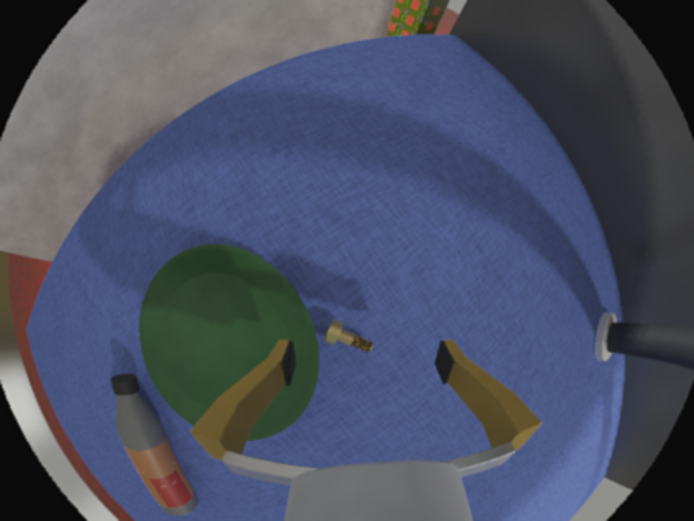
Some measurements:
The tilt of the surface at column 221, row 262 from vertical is 65°.
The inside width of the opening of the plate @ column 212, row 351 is 7 inches.
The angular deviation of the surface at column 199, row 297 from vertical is 90°.
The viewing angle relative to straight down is 10°.
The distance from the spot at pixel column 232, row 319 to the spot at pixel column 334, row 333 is 3 inches.
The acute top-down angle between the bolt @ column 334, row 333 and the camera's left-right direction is 25°.
